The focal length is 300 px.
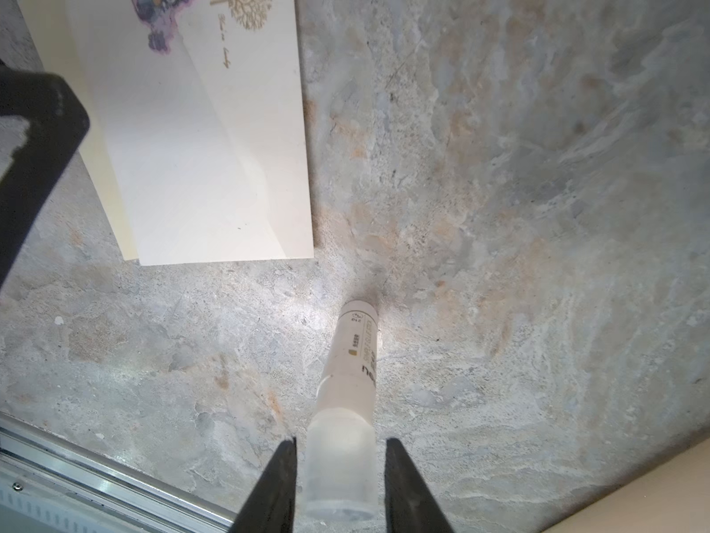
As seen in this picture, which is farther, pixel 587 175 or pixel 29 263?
pixel 29 263

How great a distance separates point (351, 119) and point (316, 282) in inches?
3.48

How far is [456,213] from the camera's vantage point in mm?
169

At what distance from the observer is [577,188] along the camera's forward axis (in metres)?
0.161

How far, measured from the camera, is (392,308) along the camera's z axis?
0.188m

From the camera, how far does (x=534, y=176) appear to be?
16.1cm

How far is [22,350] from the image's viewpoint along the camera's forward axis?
22.8cm

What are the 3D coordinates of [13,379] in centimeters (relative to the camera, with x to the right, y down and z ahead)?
(-30.5, 9.3, 23.9)

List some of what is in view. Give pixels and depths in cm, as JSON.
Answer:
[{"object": "metal rail", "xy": [61, 465], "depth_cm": 26.3}, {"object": "white glue stick", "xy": [350, 369], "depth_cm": 12.4}]

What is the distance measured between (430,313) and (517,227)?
6.4cm

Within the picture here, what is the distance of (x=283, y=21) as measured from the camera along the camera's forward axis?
149 mm

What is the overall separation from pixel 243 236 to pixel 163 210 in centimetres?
4.8

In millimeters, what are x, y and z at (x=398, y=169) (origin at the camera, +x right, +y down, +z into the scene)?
(22, -48, 165)

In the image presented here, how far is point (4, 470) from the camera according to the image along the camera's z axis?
269mm

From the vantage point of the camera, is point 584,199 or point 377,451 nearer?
point 584,199

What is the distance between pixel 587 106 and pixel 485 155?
45 millimetres

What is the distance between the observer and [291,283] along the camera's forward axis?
0.622ft

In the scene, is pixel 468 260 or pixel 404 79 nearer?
pixel 404 79
